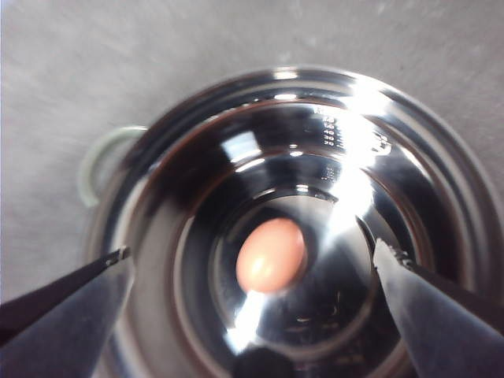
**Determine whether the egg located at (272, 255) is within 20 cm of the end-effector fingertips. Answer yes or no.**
Yes.

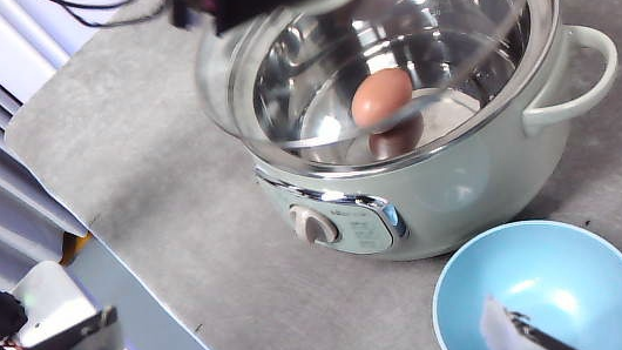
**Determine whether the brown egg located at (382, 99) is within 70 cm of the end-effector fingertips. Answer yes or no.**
Yes.

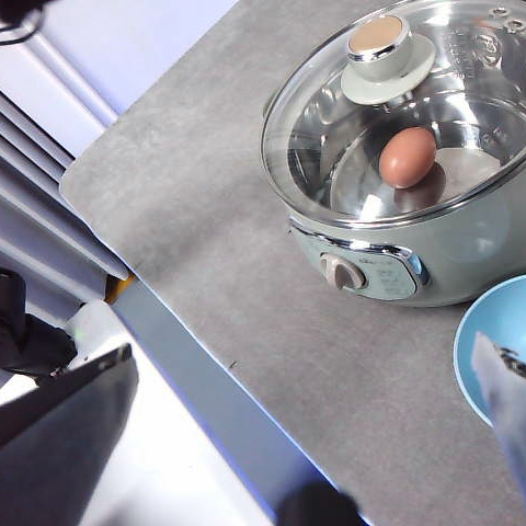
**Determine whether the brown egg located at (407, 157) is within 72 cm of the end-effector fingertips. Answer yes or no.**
Yes.

